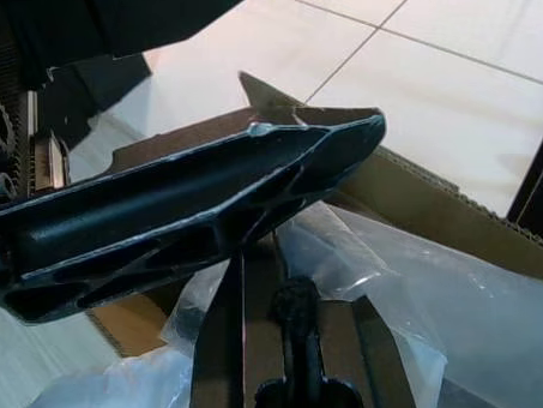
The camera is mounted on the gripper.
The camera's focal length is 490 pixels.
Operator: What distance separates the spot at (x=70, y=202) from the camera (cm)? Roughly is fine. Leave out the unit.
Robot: 7
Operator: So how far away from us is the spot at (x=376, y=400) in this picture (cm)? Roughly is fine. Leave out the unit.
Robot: 7
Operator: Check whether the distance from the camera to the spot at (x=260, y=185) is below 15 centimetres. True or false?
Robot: true
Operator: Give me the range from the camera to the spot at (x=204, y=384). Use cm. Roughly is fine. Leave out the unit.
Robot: 7
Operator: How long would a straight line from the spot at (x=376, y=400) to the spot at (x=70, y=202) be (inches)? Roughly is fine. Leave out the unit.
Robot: 2
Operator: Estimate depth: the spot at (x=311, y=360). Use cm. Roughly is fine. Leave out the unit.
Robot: 8
